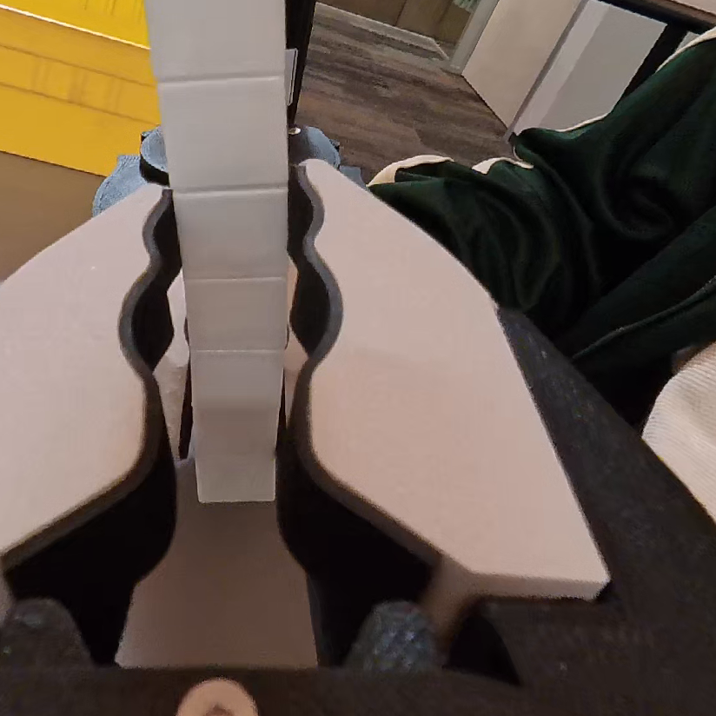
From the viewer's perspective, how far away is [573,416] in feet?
0.286

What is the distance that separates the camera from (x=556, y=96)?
306.6 centimetres

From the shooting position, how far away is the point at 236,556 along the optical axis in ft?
0.956

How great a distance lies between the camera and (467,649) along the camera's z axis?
0.071 meters

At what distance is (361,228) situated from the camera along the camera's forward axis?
4.36 inches

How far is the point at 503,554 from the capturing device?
0.073m

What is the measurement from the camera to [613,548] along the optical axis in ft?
0.246

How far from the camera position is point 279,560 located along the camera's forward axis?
0.983 ft

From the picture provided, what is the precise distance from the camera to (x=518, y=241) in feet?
1.370
